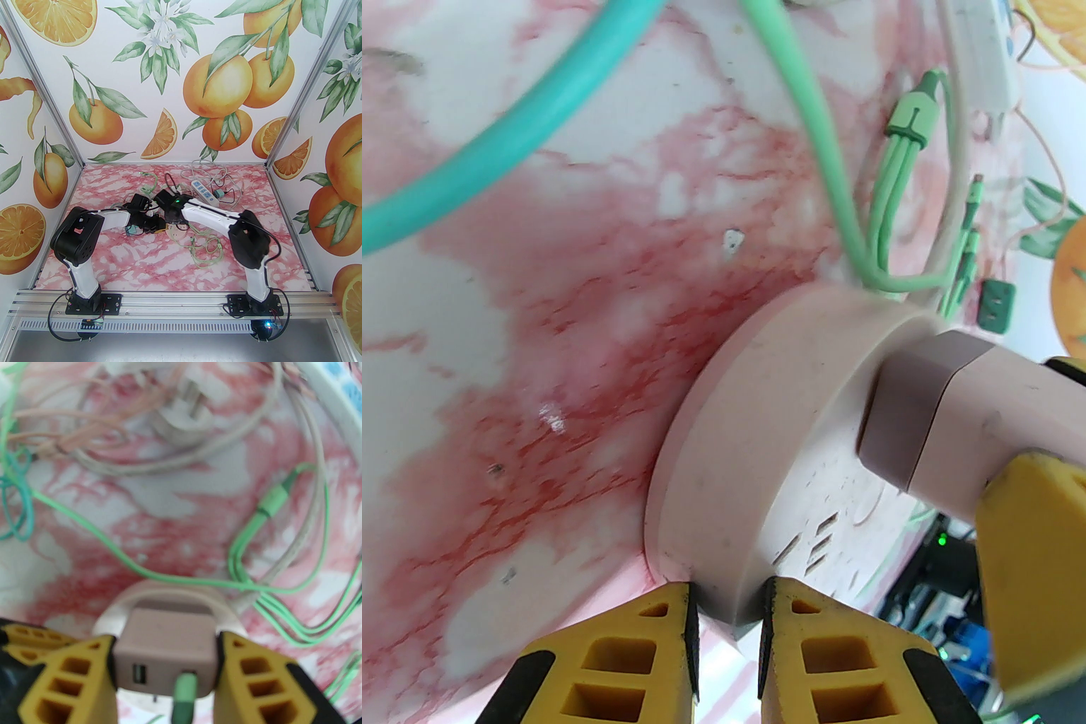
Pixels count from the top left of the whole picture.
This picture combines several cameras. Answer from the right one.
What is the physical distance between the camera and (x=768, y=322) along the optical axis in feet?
0.31

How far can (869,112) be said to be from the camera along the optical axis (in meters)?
0.13

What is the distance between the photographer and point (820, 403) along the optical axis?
0.261 feet

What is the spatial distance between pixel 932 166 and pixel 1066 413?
148mm

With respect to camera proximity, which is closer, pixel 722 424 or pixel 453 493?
pixel 453 493

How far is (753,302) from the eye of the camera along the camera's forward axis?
0.11 metres

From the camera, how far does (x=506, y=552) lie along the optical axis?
72 mm

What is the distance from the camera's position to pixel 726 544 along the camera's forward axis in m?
0.08

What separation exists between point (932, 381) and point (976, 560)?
17.19 inches

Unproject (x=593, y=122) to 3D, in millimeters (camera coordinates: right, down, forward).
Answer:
(-20, -37, 65)

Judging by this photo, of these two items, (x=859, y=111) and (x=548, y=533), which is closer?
(x=548, y=533)

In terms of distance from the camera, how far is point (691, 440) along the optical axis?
0.09 meters

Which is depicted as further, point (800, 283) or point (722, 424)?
point (800, 283)

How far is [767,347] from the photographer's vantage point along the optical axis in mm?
91

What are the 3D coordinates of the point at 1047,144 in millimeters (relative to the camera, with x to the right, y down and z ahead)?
(433, -292, 467)

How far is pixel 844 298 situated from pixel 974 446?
0.04m

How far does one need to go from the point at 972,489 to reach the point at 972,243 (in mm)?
205
